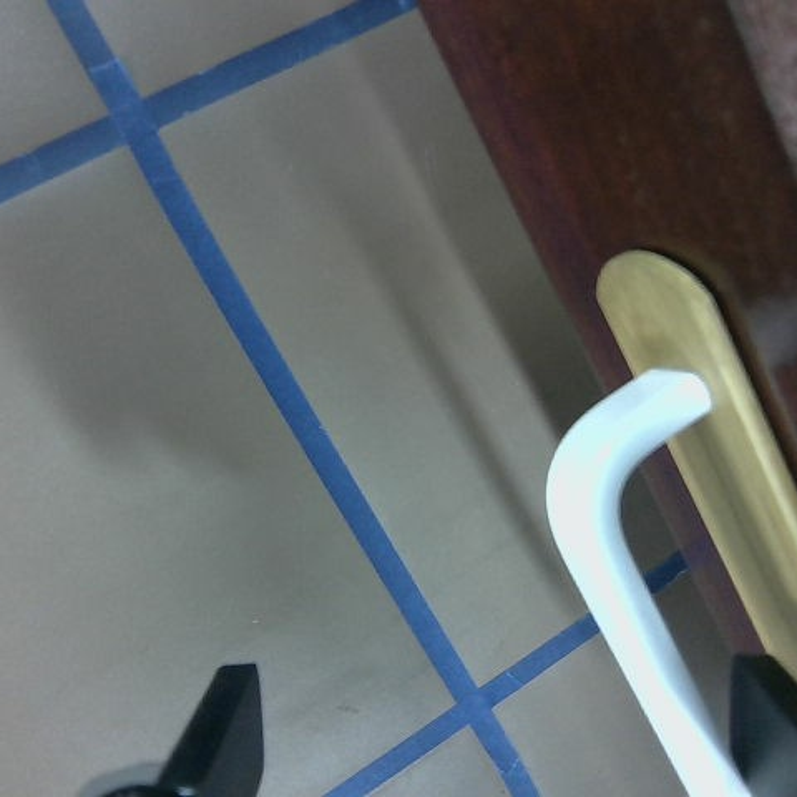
In the gripper frame, the vertical correction needed to align with the handle at <630, 424> is 5.5 cm up.
Centering the claw on the brass-coloured plate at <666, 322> means moving it 3.1 cm to the right and 7.4 cm up.
The handle at <630, 424> is positioned to the gripper's right.
Seen from the camera, the brass-coloured plate lies at a depth of 14.2 cm.
